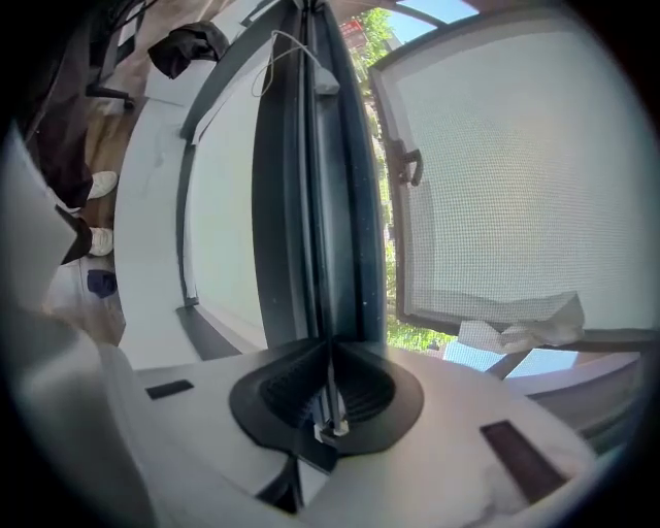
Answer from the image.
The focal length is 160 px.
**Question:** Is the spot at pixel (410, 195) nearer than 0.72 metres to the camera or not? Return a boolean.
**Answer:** True

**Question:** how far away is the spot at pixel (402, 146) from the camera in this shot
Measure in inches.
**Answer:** Looks like 12.6 inches.

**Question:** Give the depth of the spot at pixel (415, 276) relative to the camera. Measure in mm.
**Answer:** About 359 millimetres from the camera.

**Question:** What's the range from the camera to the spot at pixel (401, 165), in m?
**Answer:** Roughly 0.325 metres from the viewpoint.

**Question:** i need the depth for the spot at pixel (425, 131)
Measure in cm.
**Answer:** The camera is 28.0 centimetres from the spot at pixel (425, 131).

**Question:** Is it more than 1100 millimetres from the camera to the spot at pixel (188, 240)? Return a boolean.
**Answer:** False

